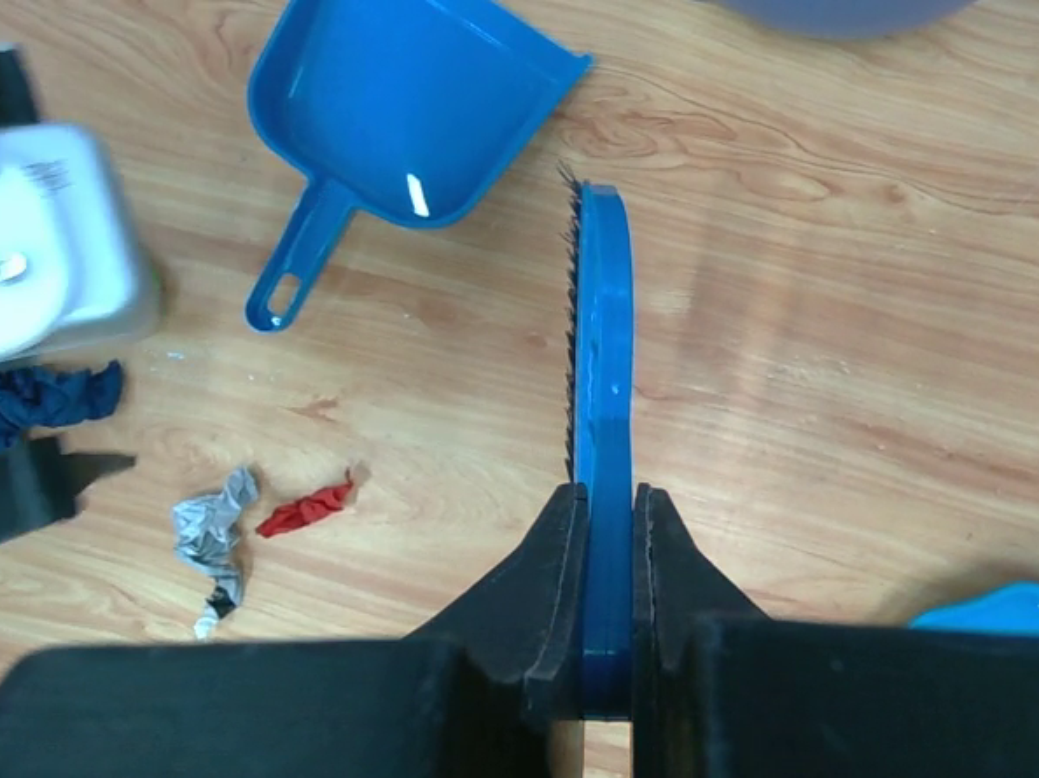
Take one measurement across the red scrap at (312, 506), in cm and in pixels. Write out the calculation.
True size ≈ 4.8 cm
Opposite edges: (259, 534), (352, 486)
Apparent size = sqrt((352 - 259)^2 + (534 - 486)^2) = 105 px
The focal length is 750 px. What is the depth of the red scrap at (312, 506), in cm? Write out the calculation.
Depth = focal length * true size / apparent size = 750 * 4.8 / 105 = 34.3 cm
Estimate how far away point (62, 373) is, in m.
0.354
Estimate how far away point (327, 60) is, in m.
0.349
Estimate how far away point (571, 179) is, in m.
0.354
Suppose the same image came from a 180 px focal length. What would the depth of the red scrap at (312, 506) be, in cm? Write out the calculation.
Depth = focal length * true size / apparent size = 180 * 4.8 / 105 = 8.2 cm
